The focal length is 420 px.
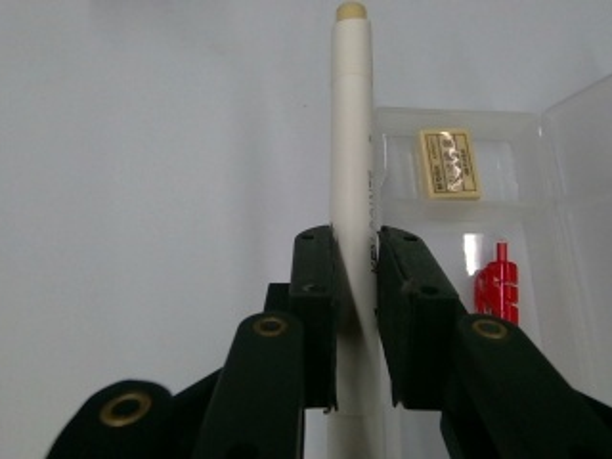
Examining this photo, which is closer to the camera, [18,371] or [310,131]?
[18,371]

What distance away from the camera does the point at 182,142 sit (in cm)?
18.9

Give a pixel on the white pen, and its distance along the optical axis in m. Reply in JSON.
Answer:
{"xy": [352, 152], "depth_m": 0.095}

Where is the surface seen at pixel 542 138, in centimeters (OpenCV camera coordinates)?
(11.0, -4.2, 19.1)

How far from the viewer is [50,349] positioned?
6.26 inches

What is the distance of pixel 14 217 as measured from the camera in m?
0.176

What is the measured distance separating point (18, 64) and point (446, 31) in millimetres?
213

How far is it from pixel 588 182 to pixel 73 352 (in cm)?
20.5

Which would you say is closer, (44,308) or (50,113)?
(44,308)

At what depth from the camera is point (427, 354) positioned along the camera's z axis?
0.070 meters

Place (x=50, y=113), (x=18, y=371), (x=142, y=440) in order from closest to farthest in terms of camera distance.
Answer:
(x=142, y=440), (x=18, y=371), (x=50, y=113)

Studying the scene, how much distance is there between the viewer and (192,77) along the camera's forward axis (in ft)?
0.655

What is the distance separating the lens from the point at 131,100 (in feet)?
0.639

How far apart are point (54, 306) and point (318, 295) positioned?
13.9cm

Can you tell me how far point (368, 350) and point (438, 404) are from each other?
0.74 inches

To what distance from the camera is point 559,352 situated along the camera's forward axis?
163 millimetres

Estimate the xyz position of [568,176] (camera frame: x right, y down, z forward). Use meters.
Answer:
(0.104, -0.021, 0.161)

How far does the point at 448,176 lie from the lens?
17.1 centimetres

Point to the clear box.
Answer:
(521, 238)
